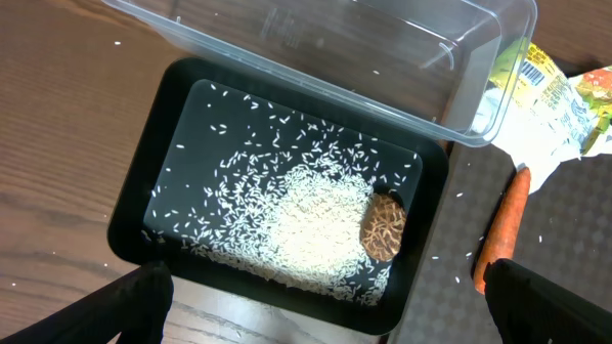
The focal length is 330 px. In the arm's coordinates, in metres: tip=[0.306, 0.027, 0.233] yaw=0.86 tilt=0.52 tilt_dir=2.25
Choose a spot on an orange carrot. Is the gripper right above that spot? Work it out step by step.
Orange carrot: at (504, 231)
Going straight down, the gripper lands at: (304, 205)
Gap right in the picture: about 0.200 m
Gap up in the picture: about -0.023 m
Picture right, in the arm's axes = (cos(yaw), sin(yaw)) = (cos(0.86), sin(0.86)) = (0.652, 0.758)
Picture up, in the arm's axes = (-sin(yaw), cos(yaw)) = (-0.758, 0.652)
Move = gap right * picture right + gap up * picture up = 0.200 * (0.652, 0.758) + (-0.023) * (-0.758, 0.652) = (0.148, 0.137) m
New position = tip + move = (0.306, 0.027) + (0.148, 0.137) = (0.454, 0.164) m
Distance to move = sqrt(0.148^2 + 0.137^2) = 0.202 m
Lined up (within 0.02 m)? 0.202 >= 0.02, so no
